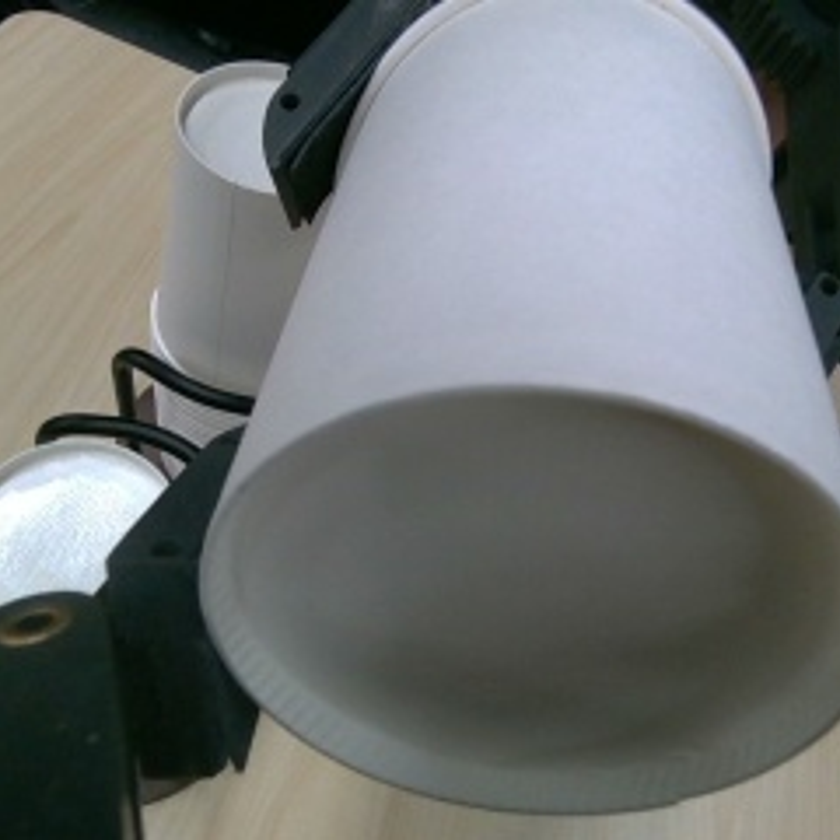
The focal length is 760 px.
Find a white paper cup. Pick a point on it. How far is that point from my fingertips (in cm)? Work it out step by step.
Where the fingertips would meet: at (520, 470), depth ≈ 11.4 cm
White paper cup: at (544, 600), depth ≈ 7.7 cm
Ahead = object depth − fingertip depth = 7.7 − 11.4 = -3.7 cm
Right of the fingertips ≈ -0.1 cm
Down from the fingertips ≈ 1.1 cm
Distance = √(ahead² + right² + down²) = √((-3.7)² + (-0.1)² + 1.1²) = 3.9 cm
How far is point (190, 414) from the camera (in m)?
0.278
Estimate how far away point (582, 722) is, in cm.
8.6
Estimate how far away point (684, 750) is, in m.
0.083
